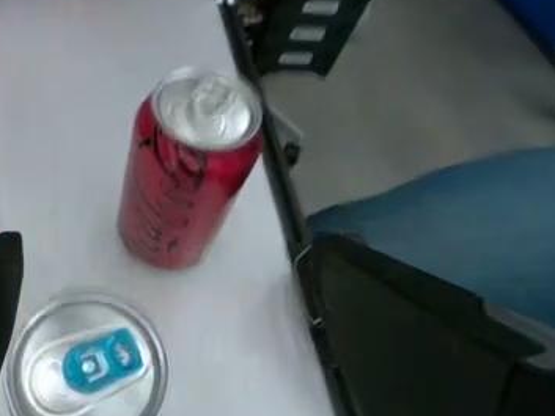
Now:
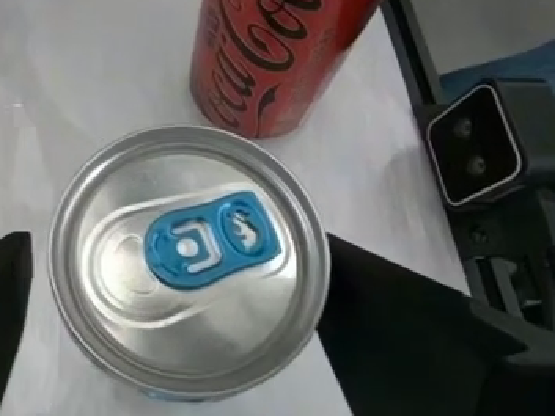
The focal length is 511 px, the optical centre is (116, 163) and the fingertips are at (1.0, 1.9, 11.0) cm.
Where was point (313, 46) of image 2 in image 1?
[200, 213]
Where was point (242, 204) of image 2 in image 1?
[121, 337]
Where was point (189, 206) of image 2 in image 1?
[90, 340]
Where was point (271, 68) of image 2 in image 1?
[173, 225]
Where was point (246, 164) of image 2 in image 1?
[126, 312]
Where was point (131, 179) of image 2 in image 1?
[55, 323]
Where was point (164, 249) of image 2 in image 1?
[75, 368]
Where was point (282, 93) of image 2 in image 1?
[182, 241]
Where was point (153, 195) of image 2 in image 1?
[68, 333]
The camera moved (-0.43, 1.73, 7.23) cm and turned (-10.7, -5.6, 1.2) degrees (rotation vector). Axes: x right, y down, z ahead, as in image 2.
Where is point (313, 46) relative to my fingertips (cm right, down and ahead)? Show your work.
In image 1: (200, 213)
Lens distortion: small
Without the rotation = (200, 213) rotated by (10.7, 5.6, -1.2) degrees = (252, 115)
Disparity in y = 115 - 46 = 69 px
Pixels from centre = 115 - 163 = -48 px
Depth = (focal length * move down - pixels from centre * move ahead) / disparity = (511 * 1.73 - (-48) * 7.23) / 69 = (884.03 - (-347.04)) / 69 = 1231.07 / 69 = 17.8 cm
Right of the camera = (x - centre x) * depth / focal length = (313 - 116) * 17.8 / 511 = 6.9 cm
Down from the camera = (y - centre y) * depth / focal length = (46 - 163) * 17.8 / 511 = -4.1 cm
Offset = (right, down, depth) - fingertips = (6.9, -4.1, 17.8) - (1.0, 1.9, 11.0) = (5.9, -6.0, 6.8) cm
Between the fingers? no
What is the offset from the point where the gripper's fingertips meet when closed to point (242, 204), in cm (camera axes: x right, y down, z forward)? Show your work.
In image 1: (121, 337)
Lens distortion: small
Without the rotation = (121, 337) rotated by (10.7, 5.6, -1.2) degrees = (173, 236)
Disparity in x = 173 - 242 = -69 px
Pixels from centre = 173 - 116 = 57 px
Depth = (focal length * move right - pixels from centre * move ahead) / disparity = (511 * (-0.43) - 57 * 7.23) / (-69) = (-219.73 - 412.11) / (-69) = -631.84 / (-69) = 9.2 cm
Right of the camera = (x - centre x) * depth / focal length = (242 - 116) * 9.2 / 511 = 2.3 cm
Down from the camera = (y - centre y) * depth / focal length = (204 - 163) * 9.2 / 511 = 0.7 cm
Offset = (right, down, depth) - fingertips = (2.3, 0.7, 9.2) - (1.0, 1.9, 11.0) = (1.3, -1.2, -1.8) cm
Between the fingers? maybe
